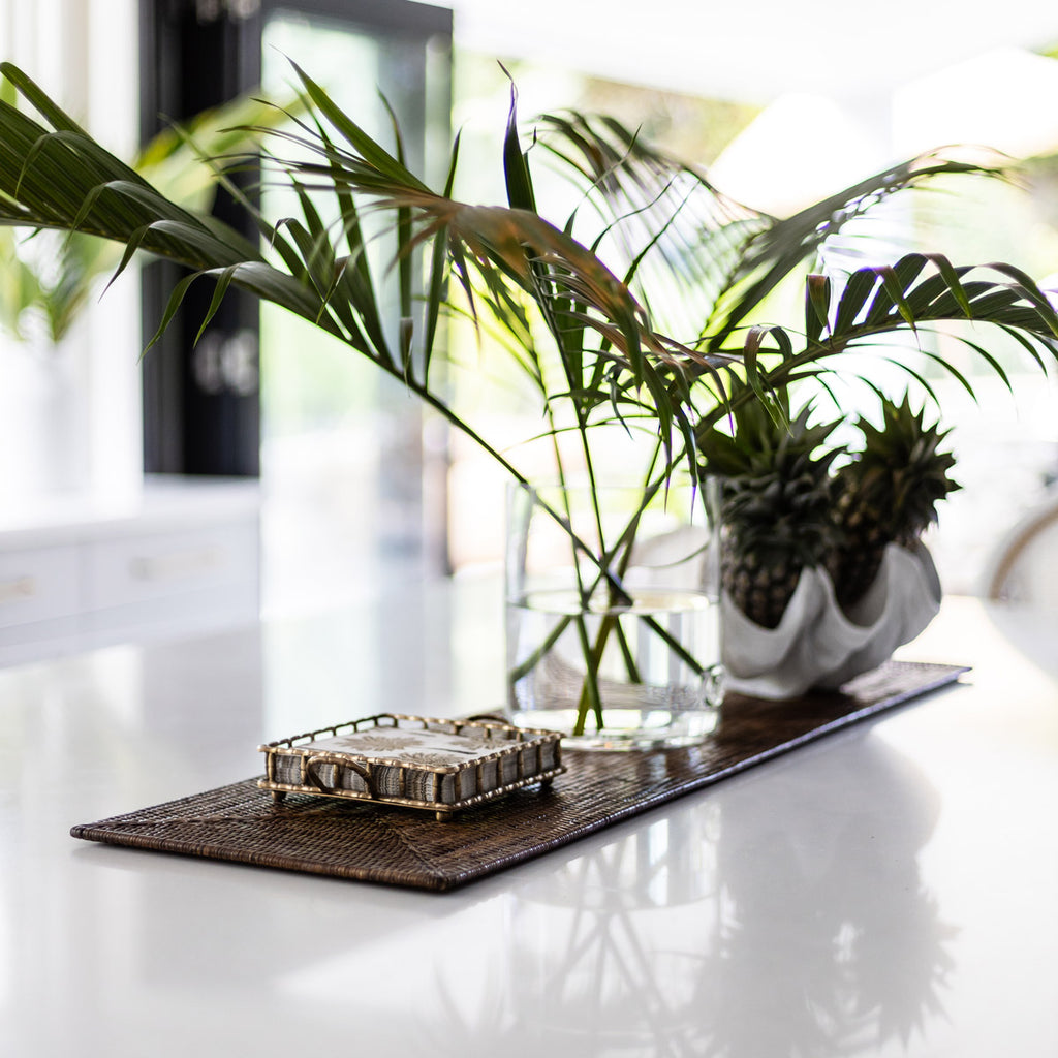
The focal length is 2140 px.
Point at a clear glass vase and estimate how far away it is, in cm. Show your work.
Location: (614, 615)
Opposite edges: (601, 488), (628, 748)
Apparent span = √((628 - 601)² + (748 - 488)²) = 261 px
Actual span ≈ 23.8 cm
Distance from the camera = focal length · actual span / apparent span = 2140 · 23.8 / 261 = 195.1 cm
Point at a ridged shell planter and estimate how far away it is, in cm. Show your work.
Location: (831, 628)
Opposite edges: (727, 673), (938, 582)
Apparent span = √((938 - 727)² + (673 - 582)²) = 230 px
Actual span ≈ 23.5 cm
Distance from the camera = focal length · actual span / apparent span = 2140 · 23.5 / 230 = 218.7 cm
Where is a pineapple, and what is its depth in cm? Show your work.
Location: (772, 503)
Opposite edges: (769, 626), (784, 394)
Apparent span = √((784 - 769)² + (626 - 394)²) = 232 px
Actual span ≈ 23.2 cm
Distance from the camera = focal length · actual span / apparent span = 2140 · 23.2 / 232 = 214.0 cm
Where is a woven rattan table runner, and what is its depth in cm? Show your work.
Location: (496, 820)
Opposite edges: (71, 833), (960, 667)
Apparent span = √((960 - 71)² + (833 - 667)²) = 904 px
Actual span ≈ 71.2 cm
Distance from the camera = focal length · actual span / apparent span = 2140 · 71.2 / 904 = 168.5 cm
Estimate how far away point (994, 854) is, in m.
1.65
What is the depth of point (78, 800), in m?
1.77
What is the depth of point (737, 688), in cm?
222.2
